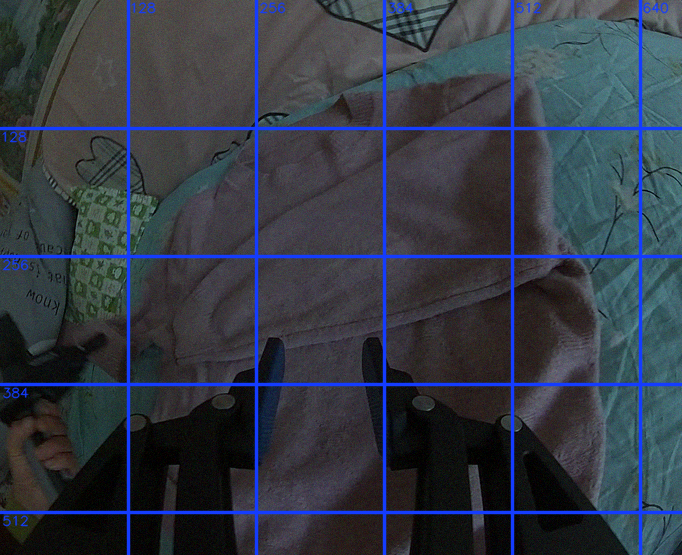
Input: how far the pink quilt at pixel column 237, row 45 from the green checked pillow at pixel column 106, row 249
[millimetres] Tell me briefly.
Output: Close to 486 mm.
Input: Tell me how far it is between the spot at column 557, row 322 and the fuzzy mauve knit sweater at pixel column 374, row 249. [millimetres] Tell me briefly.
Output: It's about 157 mm.
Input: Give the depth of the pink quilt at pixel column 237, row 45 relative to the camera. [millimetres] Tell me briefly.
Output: 269 mm or so.
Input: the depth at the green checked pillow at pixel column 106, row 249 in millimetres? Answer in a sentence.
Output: The green checked pillow at pixel column 106, row 249 sits about 485 mm away.
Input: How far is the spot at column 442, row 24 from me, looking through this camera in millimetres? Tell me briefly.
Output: 247 mm from the camera.
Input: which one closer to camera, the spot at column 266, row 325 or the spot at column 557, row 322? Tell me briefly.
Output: Looks like the spot at column 557, row 322.
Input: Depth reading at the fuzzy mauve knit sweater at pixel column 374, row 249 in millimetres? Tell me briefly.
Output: I'd say 250 mm.
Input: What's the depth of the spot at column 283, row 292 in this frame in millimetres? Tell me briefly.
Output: 269 mm from the camera.
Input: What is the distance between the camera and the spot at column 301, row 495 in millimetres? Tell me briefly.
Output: Looks like 188 mm.
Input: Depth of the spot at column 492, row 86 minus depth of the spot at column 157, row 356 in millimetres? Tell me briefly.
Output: Looks like -168 mm.
